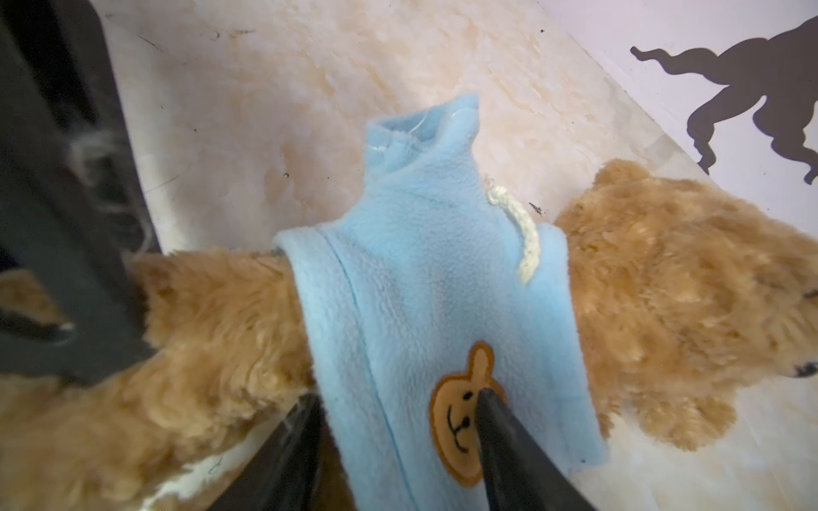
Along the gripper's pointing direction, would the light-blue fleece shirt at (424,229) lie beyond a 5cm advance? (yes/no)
no
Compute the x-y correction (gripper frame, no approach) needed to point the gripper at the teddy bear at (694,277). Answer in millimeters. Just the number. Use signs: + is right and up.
117, 26
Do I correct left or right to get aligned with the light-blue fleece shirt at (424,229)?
right
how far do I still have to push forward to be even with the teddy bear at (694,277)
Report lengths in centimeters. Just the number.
3.1
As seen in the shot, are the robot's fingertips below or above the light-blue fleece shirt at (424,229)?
below
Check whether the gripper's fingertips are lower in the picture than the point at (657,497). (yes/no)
no
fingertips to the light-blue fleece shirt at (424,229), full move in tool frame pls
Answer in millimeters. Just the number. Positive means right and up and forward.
11, 44, 34
